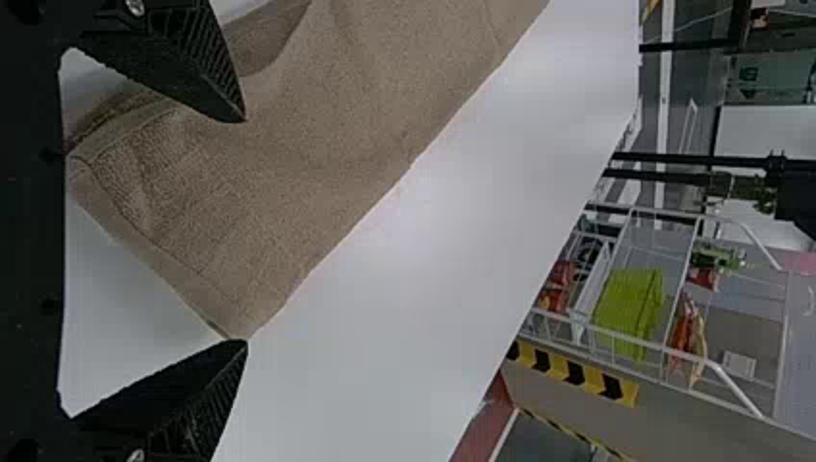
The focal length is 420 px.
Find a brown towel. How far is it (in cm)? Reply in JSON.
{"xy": [229, 201], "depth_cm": 25.5}
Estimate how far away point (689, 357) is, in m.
1.414
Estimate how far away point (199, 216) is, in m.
0.243
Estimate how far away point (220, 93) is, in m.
0.159
